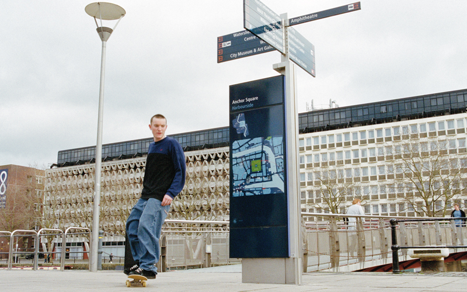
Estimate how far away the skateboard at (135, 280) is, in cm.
579.3
